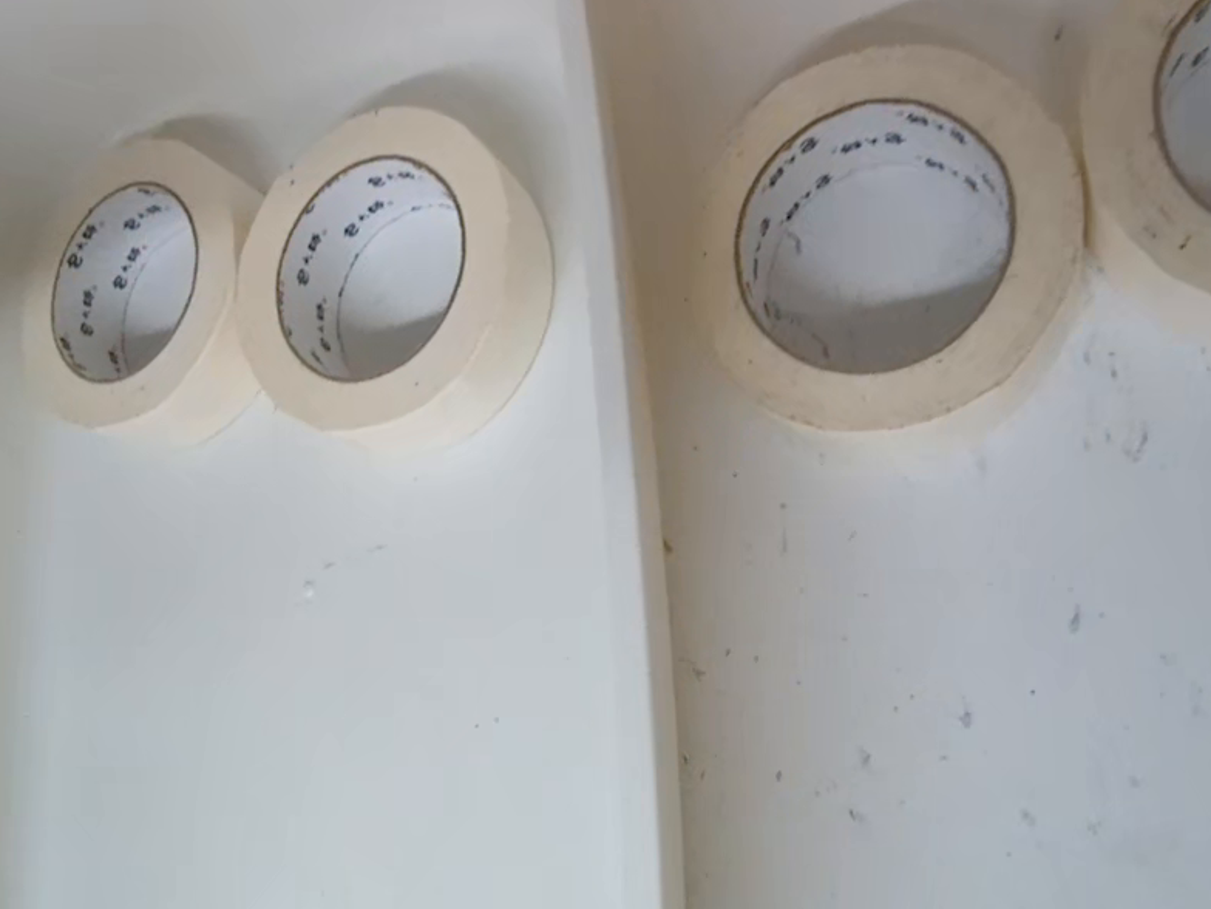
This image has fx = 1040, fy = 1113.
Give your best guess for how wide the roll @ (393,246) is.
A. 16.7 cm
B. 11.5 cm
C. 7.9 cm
B.
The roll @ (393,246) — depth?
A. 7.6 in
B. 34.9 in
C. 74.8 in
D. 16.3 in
D.
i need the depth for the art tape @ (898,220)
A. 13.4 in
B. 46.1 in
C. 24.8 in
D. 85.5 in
A.
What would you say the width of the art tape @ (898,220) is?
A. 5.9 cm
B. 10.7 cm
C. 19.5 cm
B.
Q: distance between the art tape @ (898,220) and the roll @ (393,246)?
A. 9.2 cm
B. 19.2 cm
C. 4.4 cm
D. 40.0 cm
B.
